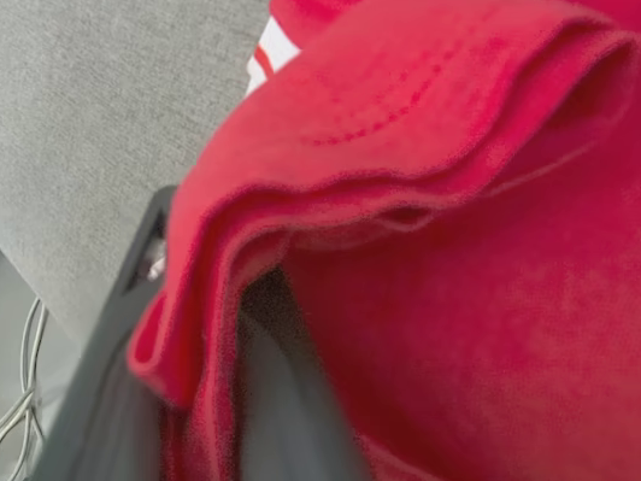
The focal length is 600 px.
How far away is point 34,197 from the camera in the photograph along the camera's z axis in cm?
26.4

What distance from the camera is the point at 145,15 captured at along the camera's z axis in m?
0.220

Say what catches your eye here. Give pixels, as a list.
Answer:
- fabric [570, 247]

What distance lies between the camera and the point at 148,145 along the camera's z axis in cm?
21.5

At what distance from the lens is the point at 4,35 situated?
29.4cm

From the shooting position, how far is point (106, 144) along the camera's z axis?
0.232 meters

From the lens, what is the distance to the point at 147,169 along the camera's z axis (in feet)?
0.709

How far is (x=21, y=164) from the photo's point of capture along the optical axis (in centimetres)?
27.3

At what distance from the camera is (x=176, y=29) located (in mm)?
208
